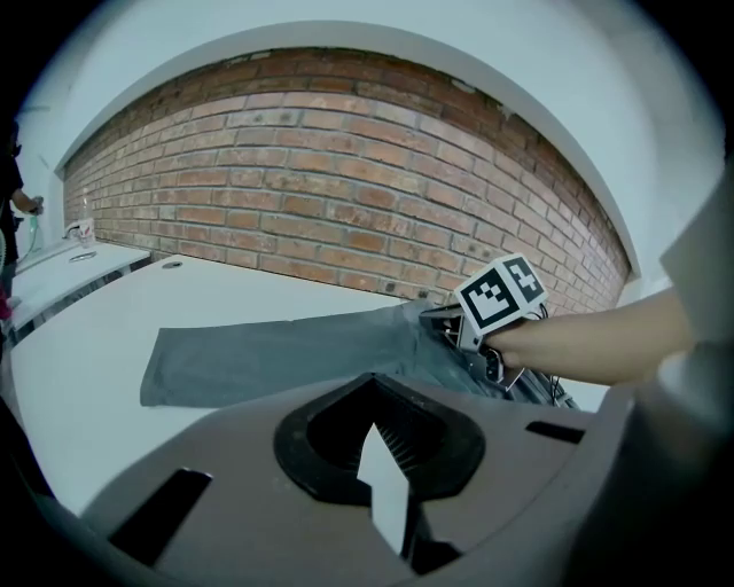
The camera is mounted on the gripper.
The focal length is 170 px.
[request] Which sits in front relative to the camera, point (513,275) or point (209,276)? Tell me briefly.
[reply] That would be point (513,275).
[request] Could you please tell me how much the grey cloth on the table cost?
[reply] I'm sorry, but the photo doesn't show what the cloth cost.
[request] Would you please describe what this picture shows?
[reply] A wide-angle view shows grey fabric lying on a white table in front of a brick wall, with an arm reaching in from the right beside a device bearing black-and-white square markers, and part of another person at the far left.
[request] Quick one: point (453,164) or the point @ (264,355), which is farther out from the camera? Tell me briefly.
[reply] Point (453,164), by depth.
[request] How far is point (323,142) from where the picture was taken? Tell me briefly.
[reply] The camera is 34.8 cm from point (323,142).
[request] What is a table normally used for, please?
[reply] Holding things or working on
